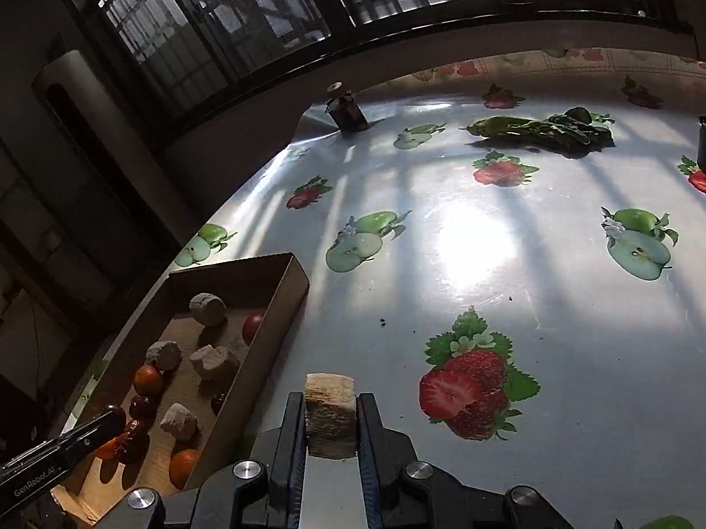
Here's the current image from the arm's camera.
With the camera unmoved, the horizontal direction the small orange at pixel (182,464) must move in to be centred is right.
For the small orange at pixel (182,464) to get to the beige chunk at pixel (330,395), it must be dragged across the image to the right.
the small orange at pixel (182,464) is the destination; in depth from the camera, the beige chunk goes farther
